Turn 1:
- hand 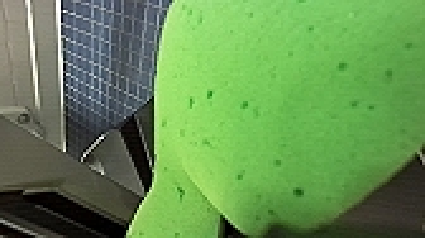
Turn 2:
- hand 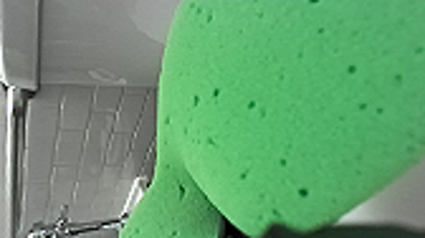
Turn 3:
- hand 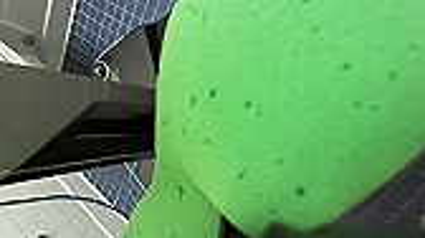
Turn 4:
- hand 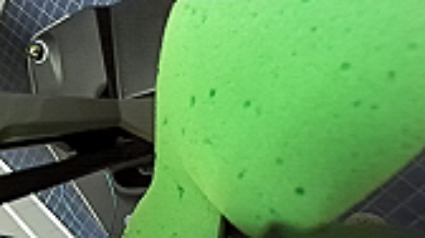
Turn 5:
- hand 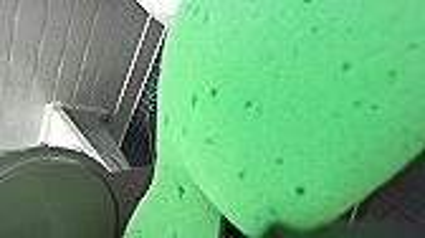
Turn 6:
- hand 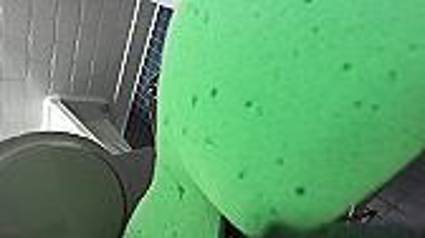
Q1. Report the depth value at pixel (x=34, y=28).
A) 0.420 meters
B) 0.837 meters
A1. B) 0.837 meters

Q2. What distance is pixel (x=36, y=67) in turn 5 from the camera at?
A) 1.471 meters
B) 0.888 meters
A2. B) 0.888 meters

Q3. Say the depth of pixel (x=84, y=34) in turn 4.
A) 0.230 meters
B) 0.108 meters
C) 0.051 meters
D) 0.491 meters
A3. D) 0.491 meters

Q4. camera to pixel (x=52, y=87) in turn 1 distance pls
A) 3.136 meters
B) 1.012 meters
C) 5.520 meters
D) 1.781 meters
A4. B) 1.012 meters

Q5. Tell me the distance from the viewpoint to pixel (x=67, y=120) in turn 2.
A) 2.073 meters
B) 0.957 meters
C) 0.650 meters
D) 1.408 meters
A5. C) 0.650 meters

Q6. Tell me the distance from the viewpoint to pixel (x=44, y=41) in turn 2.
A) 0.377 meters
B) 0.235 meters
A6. A) 0.377 meters

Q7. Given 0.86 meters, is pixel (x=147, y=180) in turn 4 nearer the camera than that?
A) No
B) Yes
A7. B) Yes

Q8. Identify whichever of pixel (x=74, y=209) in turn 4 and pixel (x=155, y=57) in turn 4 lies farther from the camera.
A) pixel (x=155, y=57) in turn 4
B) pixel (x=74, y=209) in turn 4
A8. B) pixel (x=74, y=209) in turn 4

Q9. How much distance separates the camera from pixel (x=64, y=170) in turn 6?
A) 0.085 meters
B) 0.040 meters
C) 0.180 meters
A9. C) 0.180 meters

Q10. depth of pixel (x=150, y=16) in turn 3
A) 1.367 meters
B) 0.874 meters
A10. B) 0.874 meters

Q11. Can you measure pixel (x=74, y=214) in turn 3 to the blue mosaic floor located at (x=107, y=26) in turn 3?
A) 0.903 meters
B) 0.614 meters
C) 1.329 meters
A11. A) 0.903 meters

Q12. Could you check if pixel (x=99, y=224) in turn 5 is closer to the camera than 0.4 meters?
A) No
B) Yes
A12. B) Yes

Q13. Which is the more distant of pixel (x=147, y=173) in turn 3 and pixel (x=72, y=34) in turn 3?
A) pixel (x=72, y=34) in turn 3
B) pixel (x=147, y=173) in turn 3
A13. A) pixel (x=72, y=34) in turn 3

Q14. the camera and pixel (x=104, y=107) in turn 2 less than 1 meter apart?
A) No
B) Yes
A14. B) Yes

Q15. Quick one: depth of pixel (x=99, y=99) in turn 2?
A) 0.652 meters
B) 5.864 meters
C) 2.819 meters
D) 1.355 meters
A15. A) 0.652 meters

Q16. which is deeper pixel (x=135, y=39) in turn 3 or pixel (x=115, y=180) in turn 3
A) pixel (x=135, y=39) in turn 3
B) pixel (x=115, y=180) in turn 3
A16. B) pixel (x=115, y=180) in turn 3

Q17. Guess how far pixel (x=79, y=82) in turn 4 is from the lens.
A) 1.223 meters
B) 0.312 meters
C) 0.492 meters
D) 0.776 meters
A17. C) 0.492 meters

